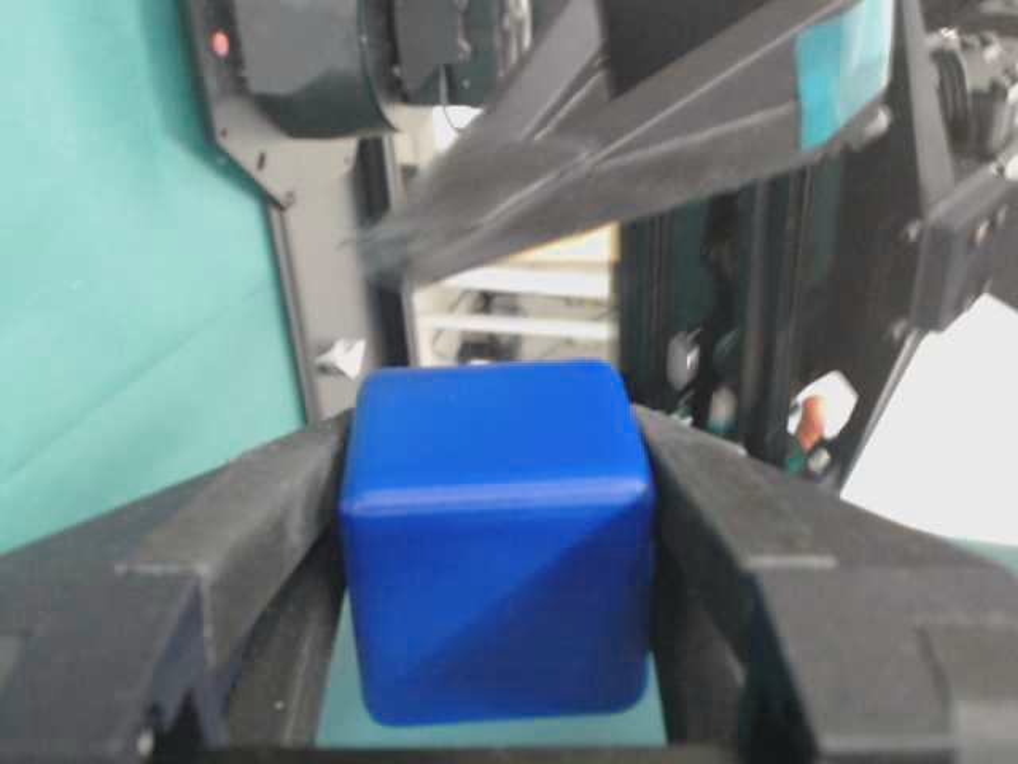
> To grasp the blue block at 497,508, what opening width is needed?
3.8 centimetres
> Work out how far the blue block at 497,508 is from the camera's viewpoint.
12.7 centimetres
